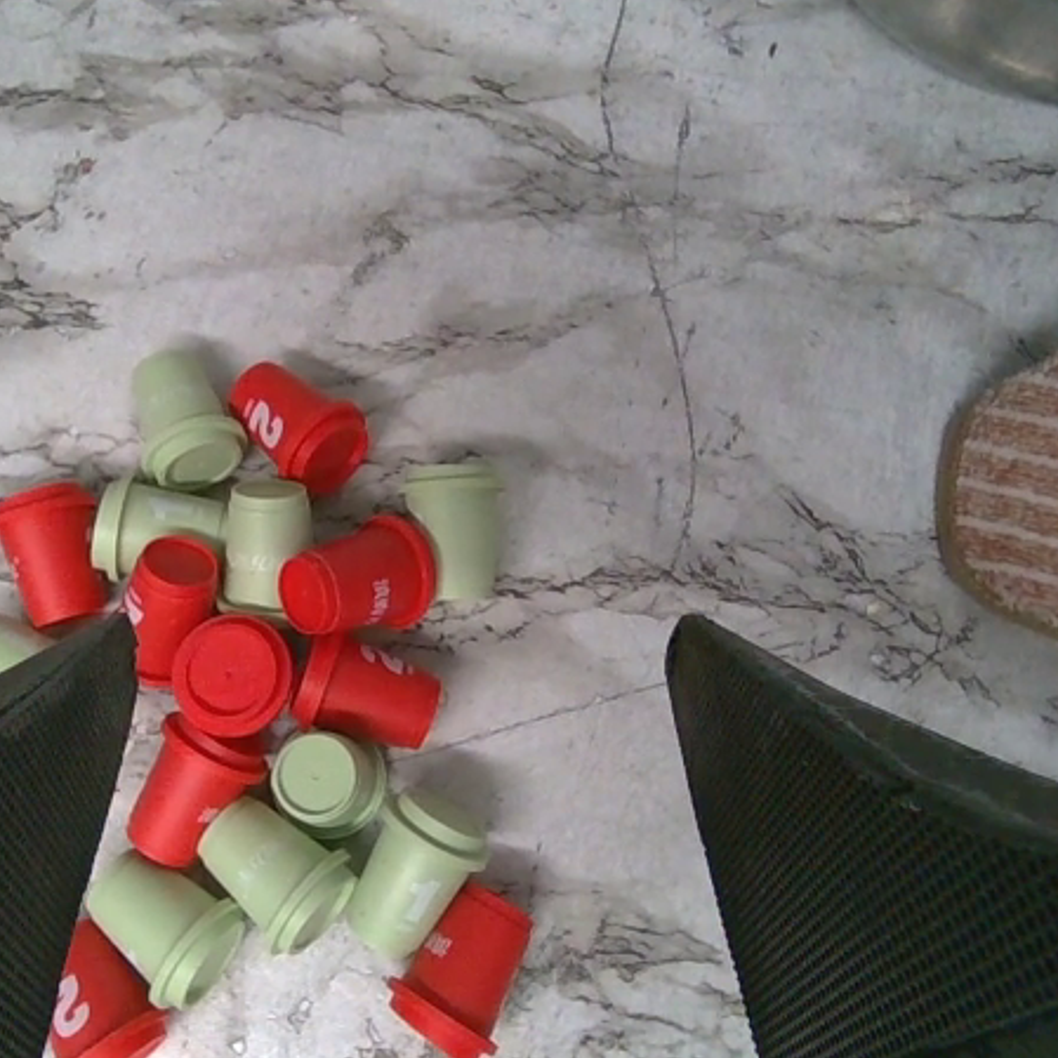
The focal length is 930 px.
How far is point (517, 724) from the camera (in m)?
0.308
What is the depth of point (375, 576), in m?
0.279
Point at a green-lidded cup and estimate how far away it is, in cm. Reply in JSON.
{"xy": [170, 929], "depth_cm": 27.1}
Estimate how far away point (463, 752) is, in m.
0.307
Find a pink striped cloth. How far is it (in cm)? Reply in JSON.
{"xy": [1052, 481], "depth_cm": 29.4}
